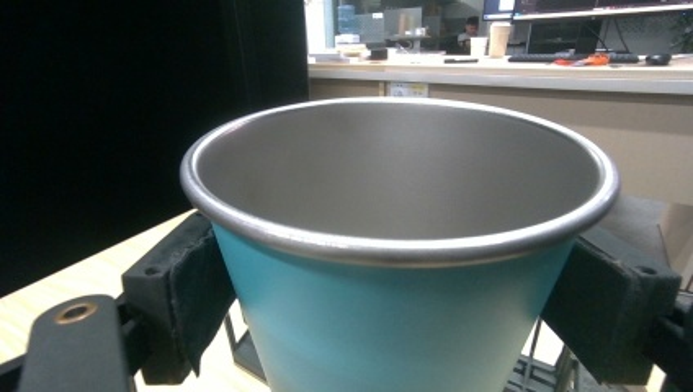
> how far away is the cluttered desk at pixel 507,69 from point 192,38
1.12 m
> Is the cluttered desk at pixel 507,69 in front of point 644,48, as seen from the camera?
yes
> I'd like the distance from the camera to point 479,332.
0.06 m
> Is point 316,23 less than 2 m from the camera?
no
